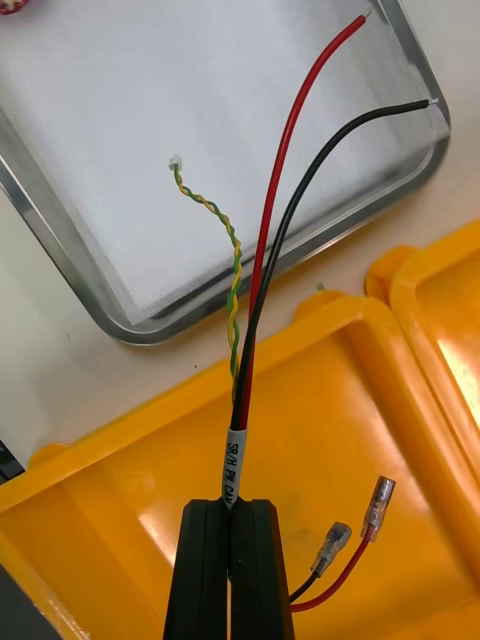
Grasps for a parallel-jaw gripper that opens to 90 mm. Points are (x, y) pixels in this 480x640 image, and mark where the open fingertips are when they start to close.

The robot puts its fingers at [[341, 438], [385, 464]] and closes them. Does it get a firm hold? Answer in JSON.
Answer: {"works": false, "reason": "finger_hits_object"}

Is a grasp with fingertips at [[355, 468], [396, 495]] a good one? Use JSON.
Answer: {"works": true}

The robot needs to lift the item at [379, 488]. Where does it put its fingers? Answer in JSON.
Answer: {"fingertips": [[360, 489], [392, 465]]}

